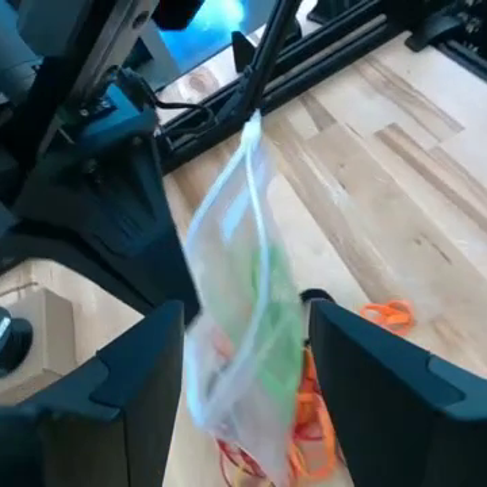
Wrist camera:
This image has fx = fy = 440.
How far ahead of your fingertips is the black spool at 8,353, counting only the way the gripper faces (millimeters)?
284 mm
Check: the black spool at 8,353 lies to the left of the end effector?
yep
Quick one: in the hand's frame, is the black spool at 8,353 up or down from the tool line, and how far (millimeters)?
199 mm down
